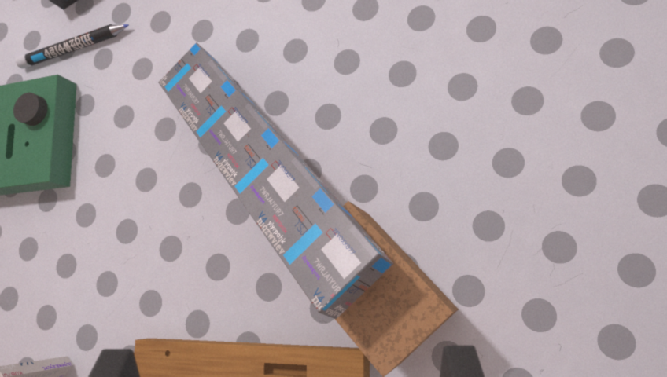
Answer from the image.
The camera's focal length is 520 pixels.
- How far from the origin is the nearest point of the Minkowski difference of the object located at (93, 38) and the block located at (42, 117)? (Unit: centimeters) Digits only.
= 2.2
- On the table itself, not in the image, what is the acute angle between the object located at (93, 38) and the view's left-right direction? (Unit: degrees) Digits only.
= 10
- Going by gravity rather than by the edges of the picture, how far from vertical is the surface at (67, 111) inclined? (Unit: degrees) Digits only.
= 0
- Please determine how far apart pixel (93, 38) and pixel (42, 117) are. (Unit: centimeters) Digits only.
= 8.0
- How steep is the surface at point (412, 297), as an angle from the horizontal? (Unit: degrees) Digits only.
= 0
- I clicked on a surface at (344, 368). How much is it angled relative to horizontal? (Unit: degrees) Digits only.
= 0
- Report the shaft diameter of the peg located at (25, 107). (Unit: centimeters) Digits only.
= 2.6
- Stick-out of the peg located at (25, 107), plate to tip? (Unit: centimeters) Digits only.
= 0.9
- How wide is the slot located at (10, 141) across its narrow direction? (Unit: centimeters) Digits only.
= 0.7
